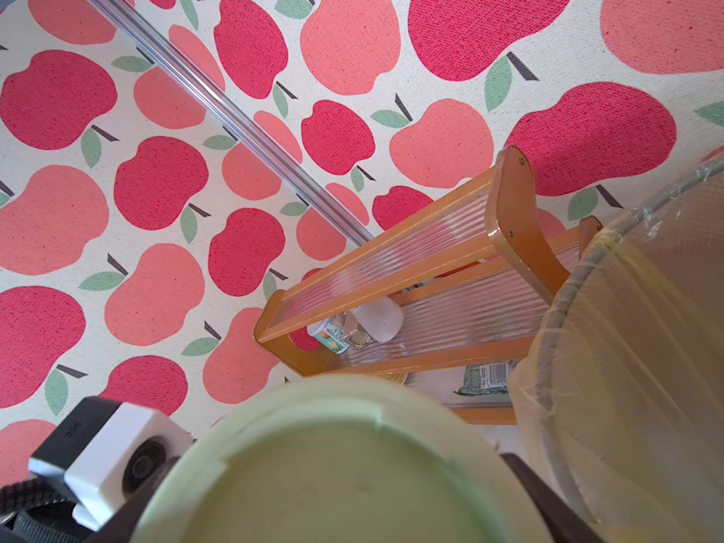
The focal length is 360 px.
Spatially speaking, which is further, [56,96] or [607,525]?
[56,96]

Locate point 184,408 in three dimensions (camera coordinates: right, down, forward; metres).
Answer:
(-0.340, 0.244, 0.667)

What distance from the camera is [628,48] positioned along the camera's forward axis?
1.228ft

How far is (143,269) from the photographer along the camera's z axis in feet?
2.142

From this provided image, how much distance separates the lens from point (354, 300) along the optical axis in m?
0.425

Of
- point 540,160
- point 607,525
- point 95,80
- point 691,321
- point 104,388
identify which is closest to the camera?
point 607,525

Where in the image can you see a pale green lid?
[338, 508]

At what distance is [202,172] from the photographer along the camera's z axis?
73.1 cm

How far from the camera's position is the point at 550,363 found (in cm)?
22.1

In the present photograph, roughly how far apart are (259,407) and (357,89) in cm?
58.4

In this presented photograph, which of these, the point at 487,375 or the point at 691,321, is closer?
the point at 691,321

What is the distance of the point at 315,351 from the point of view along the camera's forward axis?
2.292 feet

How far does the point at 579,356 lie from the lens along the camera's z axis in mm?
226

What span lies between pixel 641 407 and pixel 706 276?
86 millimetres

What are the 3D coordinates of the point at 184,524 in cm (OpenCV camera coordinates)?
(-3.2, 4.3, 6.3)

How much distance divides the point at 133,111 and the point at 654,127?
816 millimetres

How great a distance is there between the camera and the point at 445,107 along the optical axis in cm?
52.2

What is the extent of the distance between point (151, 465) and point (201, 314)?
618mm
